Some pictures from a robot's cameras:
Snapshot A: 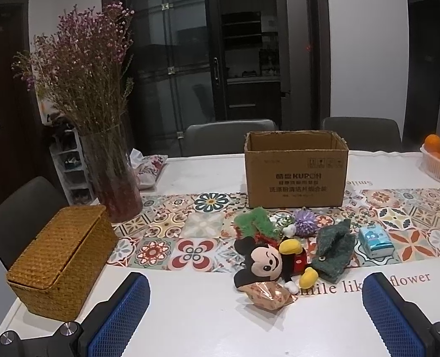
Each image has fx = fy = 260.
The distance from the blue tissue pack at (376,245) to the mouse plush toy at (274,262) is two hundred six millimetres.
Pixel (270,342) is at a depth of three hundred ten millimetres.
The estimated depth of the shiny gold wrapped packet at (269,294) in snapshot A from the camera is three hundred forty-six millimetres.
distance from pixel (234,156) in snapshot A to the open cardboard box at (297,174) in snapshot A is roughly four hundred twenty-two millimetres
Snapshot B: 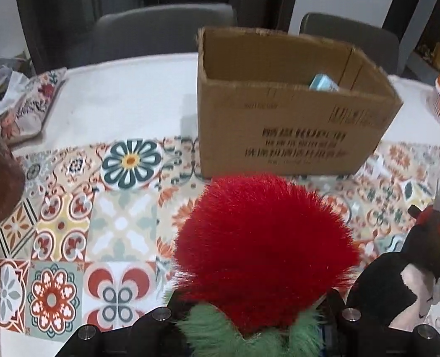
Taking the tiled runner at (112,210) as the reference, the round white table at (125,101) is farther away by one hundred thirty-eight millimetres.
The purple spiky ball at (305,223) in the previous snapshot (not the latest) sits four hundred eighty-three millimetres from the camera.
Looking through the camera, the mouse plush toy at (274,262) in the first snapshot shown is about three hundred ninety-eight millimetres away.
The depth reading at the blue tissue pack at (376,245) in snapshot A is four hundred six millimetres.
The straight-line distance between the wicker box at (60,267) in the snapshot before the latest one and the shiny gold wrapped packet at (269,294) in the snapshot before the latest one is three hundred sixty-three millimetres.
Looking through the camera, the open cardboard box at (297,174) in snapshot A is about five hundred sixty-two millimetres away.
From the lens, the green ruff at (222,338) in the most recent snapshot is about sixty-six millimetres away.
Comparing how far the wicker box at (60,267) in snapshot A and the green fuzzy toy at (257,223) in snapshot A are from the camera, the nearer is the wicker box.
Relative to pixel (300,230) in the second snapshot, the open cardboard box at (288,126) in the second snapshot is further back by one hundred ninety-three millimetres.
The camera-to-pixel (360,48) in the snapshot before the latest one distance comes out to one thousand three hundred sixty-six millimetres.
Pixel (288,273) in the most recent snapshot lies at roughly seventy-two millimetres from the camera.
